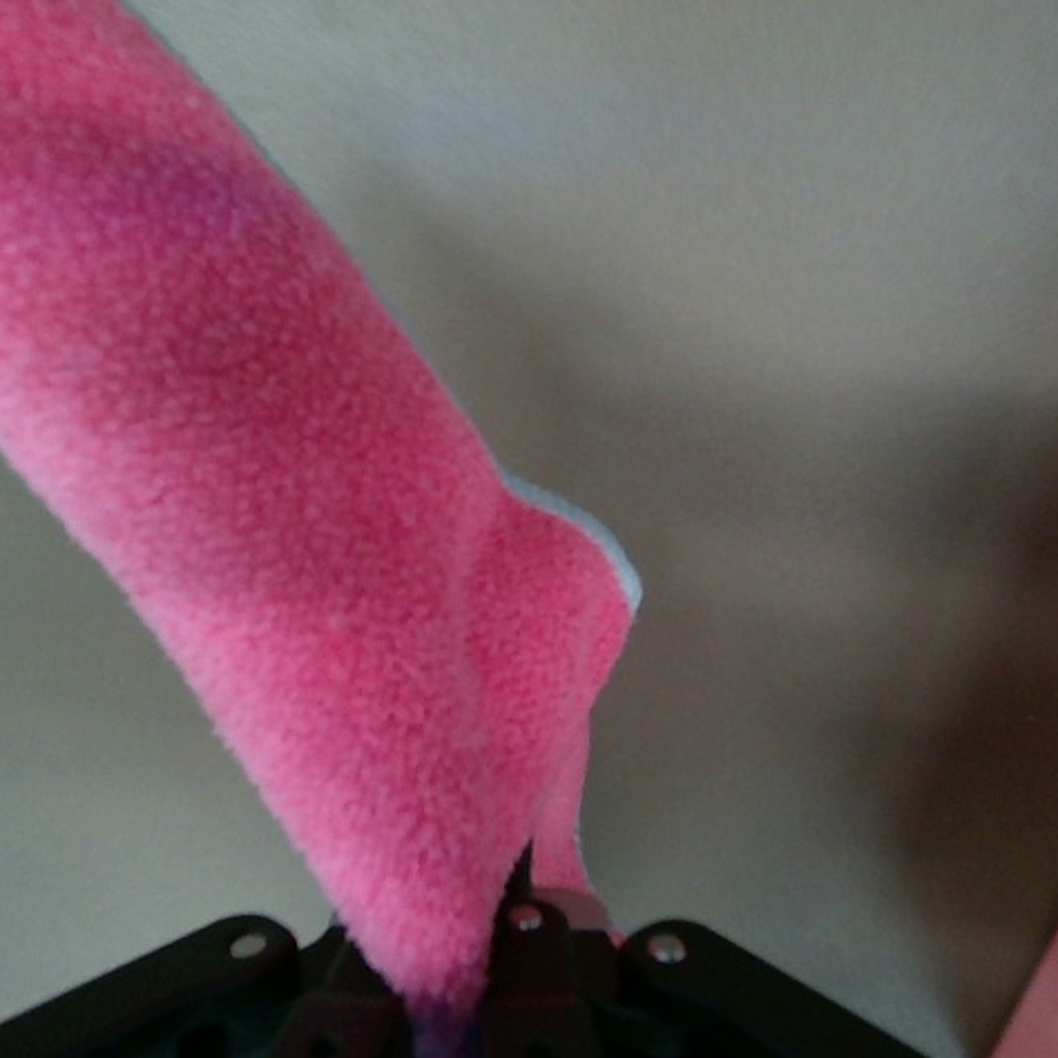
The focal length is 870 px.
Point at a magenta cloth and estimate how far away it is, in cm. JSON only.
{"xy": [393, 630], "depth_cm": 11.2}
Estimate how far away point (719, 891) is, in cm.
24.3
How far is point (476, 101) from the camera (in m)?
0.179
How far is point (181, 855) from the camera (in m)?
0.249
